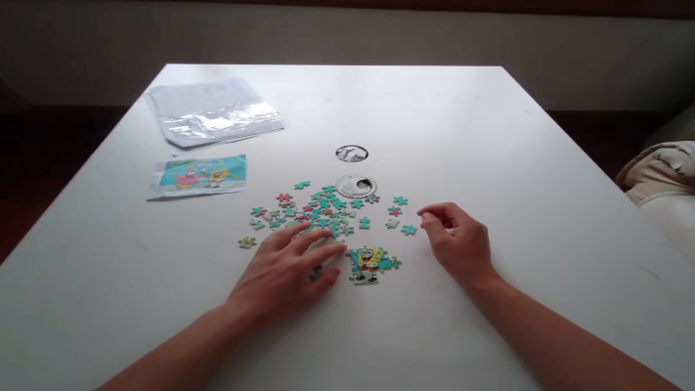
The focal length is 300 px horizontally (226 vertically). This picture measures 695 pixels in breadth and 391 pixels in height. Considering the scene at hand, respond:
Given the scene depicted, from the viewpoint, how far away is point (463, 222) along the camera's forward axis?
0.361 meters

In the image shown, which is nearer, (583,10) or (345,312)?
(345,312)

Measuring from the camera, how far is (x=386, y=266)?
1.316 feet

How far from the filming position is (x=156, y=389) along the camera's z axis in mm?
273

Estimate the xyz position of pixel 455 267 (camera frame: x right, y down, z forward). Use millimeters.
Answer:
(124, 109, 346)

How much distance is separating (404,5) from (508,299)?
5.337ft

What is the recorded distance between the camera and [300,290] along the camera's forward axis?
338mm

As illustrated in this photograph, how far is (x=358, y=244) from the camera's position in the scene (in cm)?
42.5

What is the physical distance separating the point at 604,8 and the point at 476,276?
1891 millimetres

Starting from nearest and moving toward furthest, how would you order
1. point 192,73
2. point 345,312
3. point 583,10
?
point 345,312 < point 192,73 < point 583,10

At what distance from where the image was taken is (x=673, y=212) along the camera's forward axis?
1.075 meters

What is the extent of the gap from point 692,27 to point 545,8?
75.6 centimetres

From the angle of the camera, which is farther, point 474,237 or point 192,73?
point 192,73

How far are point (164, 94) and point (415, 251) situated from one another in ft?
2.338

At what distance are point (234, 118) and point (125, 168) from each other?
0.230m

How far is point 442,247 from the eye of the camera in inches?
14.01

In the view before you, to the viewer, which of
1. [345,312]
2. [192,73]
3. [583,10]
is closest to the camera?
[345,312]

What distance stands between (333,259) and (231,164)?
294mm

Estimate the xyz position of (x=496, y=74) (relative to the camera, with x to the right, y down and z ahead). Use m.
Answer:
(0.406, -0.437, 0.808)

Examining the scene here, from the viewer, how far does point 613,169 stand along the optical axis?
7.207 ft

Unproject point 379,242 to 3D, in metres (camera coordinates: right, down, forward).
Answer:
(0.047, 0.087, 0.427)

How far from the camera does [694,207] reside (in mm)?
1044

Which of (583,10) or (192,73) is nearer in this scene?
(192,73)
